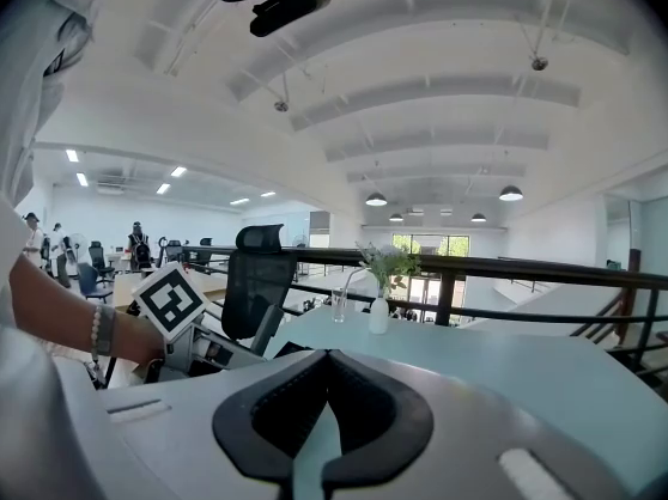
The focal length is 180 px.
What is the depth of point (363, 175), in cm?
524.8
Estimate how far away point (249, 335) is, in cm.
90.1
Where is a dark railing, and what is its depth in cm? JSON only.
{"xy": [451, 269], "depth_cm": 66.0}
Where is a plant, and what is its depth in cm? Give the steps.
Pixel: (388, 263)
Opposite edges: (367, 269), (418, 259)
Apparent size = √((418 - 367)² + (269 - 259)²) = 52 px
True size ≈ 18.3 cm
Depth = focal length · true size / apparent size = 180 · 18.3 / 52 = 63.3 cm
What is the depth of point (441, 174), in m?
4.296
